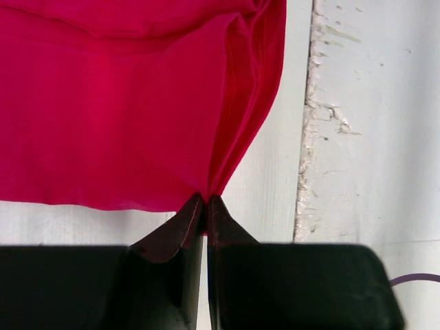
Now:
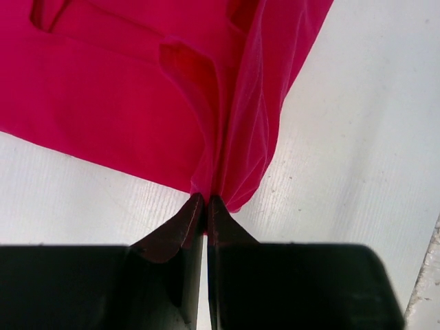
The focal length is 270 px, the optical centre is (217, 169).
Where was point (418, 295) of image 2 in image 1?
hidden
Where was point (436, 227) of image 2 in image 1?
[299, 173]
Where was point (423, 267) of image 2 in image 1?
[296, 217]
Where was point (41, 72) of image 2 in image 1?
out of view
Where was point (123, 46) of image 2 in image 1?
out of view
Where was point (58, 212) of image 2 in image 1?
out of view
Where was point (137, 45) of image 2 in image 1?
out of view
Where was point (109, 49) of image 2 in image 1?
out of view
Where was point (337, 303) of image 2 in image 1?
on the gripper
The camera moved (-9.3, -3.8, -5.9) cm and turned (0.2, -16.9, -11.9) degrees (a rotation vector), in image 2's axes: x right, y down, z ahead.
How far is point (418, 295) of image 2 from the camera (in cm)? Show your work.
In image 1: hidden, so can't triangulate
Depth ≈ 33.3 cm
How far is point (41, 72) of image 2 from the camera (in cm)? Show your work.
In image 1: out of view, so can't triangulate
Depth ≈ 26.9 cm
